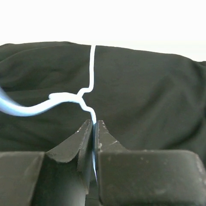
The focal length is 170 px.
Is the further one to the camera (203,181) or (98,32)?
(98,32)

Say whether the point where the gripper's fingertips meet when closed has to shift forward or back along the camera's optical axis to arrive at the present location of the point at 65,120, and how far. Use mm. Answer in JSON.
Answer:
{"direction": "forward", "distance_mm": 94}

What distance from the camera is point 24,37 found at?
234 millimetres

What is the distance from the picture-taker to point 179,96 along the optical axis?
0.302 metres

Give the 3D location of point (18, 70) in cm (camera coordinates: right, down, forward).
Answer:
(-11.7, -4.4, 23.2)

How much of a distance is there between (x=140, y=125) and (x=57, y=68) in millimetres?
158

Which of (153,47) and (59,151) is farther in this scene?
(153,47)

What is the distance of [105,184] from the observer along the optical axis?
0.030m

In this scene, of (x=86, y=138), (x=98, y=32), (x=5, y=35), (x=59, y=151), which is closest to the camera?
(x=59, y=151)

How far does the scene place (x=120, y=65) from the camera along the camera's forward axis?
0.903ft

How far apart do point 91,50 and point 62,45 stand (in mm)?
44

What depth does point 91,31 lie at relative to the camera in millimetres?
264

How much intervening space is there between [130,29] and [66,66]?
0.419 ft

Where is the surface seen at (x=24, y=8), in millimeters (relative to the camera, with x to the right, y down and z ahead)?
(-111, -133, 237)

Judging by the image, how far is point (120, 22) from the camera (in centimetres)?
28.2

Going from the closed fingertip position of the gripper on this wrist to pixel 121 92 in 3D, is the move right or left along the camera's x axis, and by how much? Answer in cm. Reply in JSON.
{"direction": "right", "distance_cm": 3.4}

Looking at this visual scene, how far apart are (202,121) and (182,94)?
66 millimetres

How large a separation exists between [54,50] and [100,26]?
0.279 ft

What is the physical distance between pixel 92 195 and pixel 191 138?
0.199 m

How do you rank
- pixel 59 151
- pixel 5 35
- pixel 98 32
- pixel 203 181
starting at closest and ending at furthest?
1. pixel 203 181
2. pixel 59 151
3. pixel 5 35
4. pixel 98 32

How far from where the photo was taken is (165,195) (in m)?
0.028

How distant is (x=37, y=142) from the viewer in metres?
0.233

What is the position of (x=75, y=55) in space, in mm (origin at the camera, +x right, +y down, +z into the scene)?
(-42, -72, 255)

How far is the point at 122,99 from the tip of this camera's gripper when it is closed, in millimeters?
128

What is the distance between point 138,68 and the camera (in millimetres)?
283

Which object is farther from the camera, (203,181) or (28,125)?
(28,125)

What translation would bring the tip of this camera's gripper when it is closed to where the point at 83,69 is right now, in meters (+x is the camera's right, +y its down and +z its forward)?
(-0.025, -0.071, 0.110)
